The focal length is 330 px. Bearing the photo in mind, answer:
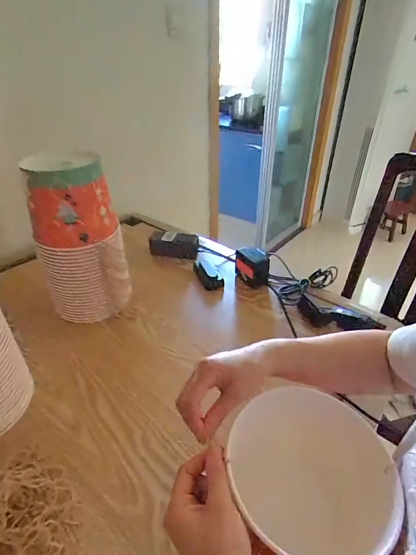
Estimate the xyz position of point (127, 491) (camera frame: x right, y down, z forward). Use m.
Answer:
(-0.101, 0.269, 0.409)

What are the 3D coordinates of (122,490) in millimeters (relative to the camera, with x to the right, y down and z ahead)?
(-108, 268, 410)

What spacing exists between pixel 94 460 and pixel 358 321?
1.676ft

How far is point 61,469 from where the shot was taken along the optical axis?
429 mm

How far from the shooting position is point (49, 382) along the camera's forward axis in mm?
542

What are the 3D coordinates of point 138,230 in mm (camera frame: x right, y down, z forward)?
(-223, -150, 1043)

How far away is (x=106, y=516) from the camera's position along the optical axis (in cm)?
38.6

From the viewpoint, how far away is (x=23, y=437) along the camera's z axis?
0.462 m

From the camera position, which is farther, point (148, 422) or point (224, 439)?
point (148, 422)

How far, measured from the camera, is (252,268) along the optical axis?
0.746m

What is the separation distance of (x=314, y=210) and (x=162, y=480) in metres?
2.386

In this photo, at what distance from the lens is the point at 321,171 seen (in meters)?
2.244

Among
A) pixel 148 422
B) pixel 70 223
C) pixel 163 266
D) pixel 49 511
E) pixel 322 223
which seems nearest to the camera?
pixel 49 511

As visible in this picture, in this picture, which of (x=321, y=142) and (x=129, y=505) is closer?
(x=129, y=505)

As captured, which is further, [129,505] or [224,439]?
[129,505]

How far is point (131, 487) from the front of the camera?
0.413m

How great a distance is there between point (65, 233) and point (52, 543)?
0.426 metres

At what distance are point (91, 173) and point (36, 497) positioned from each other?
455 millimetres

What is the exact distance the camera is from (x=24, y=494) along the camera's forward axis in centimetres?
38.7

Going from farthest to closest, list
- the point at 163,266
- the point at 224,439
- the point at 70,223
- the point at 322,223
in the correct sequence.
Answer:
1. the point at 322,223
2. the point at 163,266
3. the point at 70,223
4. the point at 224,439

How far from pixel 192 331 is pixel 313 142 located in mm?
1900

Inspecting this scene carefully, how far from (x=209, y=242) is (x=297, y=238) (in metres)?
1.853

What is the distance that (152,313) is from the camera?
0.684m
